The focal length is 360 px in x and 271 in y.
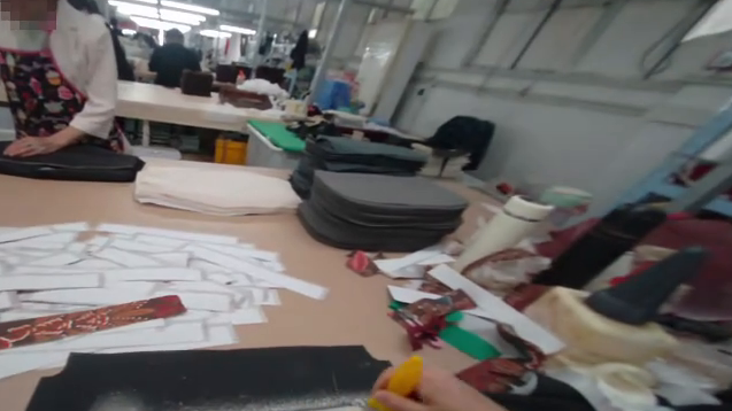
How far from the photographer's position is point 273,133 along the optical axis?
209.8 cm

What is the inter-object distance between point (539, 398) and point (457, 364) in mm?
92

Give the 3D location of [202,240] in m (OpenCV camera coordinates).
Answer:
(-0.302, 0.082, 0.633)

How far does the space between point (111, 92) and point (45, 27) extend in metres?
0.216

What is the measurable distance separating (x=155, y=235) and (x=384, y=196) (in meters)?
0.473

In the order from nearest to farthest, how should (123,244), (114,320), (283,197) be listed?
(114,320), (123,244), (283,197)

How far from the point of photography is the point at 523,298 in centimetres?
73.0

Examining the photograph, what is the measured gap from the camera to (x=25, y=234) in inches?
18.82

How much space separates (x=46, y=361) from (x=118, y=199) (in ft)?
1.755

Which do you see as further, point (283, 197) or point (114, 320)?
point (283, 197)

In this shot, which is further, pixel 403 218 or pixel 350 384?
pixel 403 218

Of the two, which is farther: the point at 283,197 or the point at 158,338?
the point at 283,197

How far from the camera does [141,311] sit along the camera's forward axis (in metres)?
0.397

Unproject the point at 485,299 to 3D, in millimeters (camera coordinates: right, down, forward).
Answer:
(194, 217, 686)

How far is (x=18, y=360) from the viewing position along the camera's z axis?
262mm

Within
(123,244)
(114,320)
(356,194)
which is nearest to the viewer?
(114,320)

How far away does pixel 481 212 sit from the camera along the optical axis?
1.229m

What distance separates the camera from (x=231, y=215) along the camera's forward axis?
77.7 centimetres

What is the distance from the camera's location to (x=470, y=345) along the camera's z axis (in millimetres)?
575

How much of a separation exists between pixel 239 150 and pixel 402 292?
225.0 centimetres

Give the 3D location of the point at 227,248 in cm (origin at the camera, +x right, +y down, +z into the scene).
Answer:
(-24.8, 10.1, 62.9)

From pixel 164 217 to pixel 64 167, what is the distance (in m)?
0.349

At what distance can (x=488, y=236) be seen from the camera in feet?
2.575
